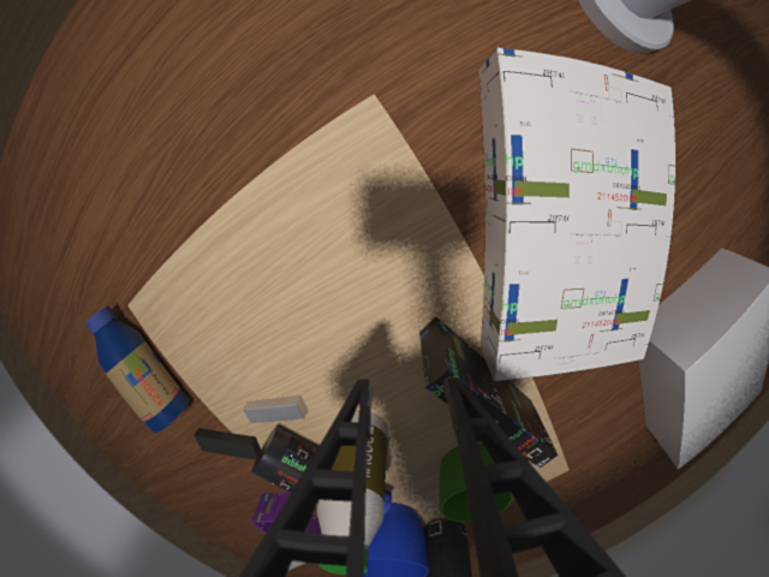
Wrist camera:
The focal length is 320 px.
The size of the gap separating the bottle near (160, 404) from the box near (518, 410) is 223 millimetres.
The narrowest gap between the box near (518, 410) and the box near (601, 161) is 4 millimetres.
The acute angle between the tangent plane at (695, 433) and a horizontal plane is 0°.
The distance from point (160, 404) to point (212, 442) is 79 millimetres.
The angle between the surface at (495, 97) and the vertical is 0°.
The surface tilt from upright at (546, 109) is 90°.
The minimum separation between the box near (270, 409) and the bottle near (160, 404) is 59 millimetres.
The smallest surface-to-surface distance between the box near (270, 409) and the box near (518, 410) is 116 millimetres.
